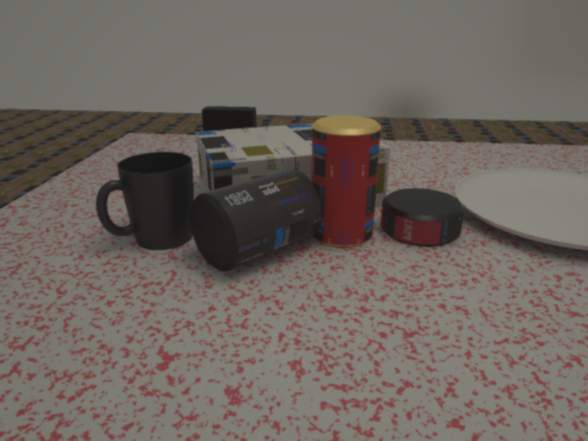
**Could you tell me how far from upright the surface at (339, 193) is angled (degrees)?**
Approximately 0°.

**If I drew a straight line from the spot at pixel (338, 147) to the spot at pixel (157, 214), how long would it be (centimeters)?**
Approximately 18 centimetres.

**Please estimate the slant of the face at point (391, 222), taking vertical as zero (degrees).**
Approximately 0°.

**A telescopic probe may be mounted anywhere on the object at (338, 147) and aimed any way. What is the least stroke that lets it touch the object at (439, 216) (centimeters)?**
Approximately 1 centimetre.

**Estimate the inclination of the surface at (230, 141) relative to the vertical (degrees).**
Approximately 90°.

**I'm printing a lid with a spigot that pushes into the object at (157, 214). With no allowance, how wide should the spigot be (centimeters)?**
Approximately 7 centimetres.

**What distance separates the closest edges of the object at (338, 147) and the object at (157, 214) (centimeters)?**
Approximately 12 centimetres.

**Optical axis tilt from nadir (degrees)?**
Approximately 65°.

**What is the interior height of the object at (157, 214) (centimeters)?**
Approximately 8 centimetres.

